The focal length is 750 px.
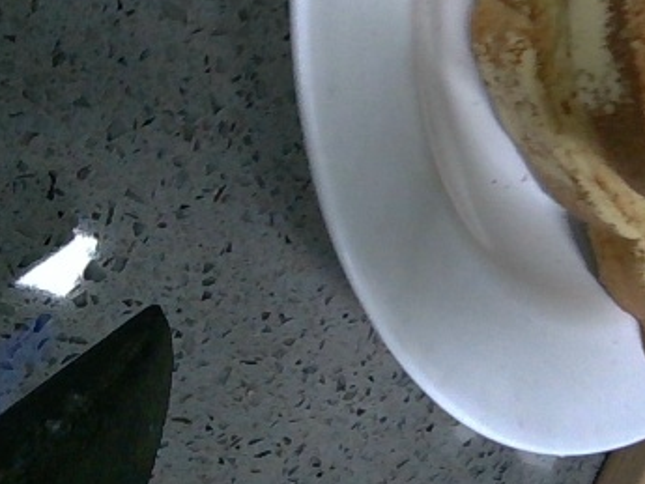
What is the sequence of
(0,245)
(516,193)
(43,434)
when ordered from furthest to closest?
(516,193), (0,245), (43,434)

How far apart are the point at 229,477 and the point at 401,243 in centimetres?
6.2

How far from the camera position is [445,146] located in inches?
5.41

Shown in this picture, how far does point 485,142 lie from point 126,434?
96mm

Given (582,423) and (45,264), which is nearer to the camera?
(45,264)

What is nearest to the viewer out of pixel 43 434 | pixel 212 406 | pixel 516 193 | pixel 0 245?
pixel 43 434

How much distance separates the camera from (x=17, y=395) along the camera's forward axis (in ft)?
0.411

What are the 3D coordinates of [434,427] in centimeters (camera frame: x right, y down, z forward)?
(2.7, 4.4, 17.8)

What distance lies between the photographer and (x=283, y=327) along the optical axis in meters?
0.148

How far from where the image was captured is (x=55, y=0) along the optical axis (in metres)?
0.111

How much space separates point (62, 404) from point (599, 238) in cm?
12.0

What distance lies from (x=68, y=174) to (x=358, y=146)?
45 mm

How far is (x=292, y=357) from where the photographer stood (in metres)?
0.151

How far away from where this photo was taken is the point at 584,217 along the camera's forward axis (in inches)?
6.30

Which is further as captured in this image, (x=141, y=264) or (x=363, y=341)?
(x=363, y=341)

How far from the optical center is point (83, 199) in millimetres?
121

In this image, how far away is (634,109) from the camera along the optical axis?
3.98 inches

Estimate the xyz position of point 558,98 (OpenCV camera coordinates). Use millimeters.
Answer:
(45, -27, 137)

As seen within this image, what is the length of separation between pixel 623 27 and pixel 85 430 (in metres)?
0.085

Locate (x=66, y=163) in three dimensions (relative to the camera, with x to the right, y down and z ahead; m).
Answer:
(-0.039, -0.012, 0.119)

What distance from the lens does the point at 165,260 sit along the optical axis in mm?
131

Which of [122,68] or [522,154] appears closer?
[122,68]

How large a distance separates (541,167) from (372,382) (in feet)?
0.194
